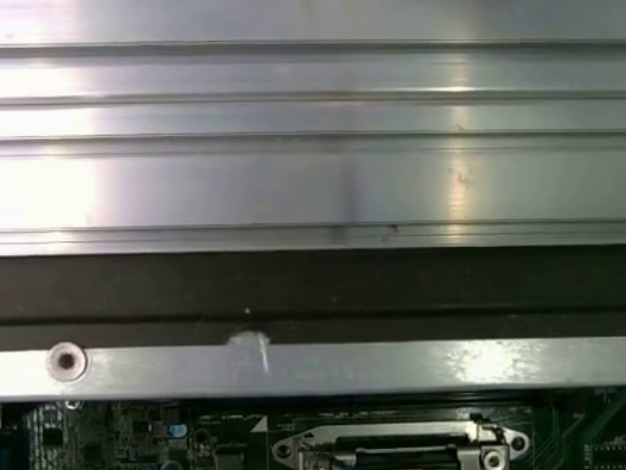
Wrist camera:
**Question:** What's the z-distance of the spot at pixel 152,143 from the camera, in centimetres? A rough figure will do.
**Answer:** The camera sees the spot at pixel 152,143 at a depth of 24 cm.

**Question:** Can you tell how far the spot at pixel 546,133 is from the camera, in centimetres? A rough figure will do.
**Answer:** Seen from the camera, the spot at pixel 546,133 lies at a depth of 26 cm.

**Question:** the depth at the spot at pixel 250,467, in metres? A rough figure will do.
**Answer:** From where the picture was taken, the spot at pixel 250,467 is about 0.21 m away.

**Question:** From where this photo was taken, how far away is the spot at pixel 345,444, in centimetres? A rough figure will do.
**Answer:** The spot at pixel 345,444 appears at a camera distance of 21 cm.

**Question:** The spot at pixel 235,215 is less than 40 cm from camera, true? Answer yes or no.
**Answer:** Yes

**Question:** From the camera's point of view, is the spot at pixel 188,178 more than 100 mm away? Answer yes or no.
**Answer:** Yes

